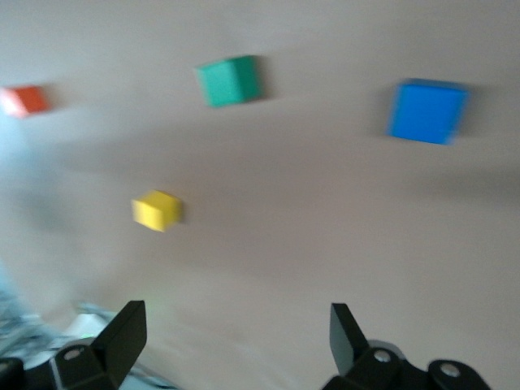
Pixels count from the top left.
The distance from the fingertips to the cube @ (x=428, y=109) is 24 centimeters.
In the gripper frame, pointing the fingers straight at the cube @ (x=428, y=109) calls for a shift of 16 centimeters to the right and 12 centimeters up.
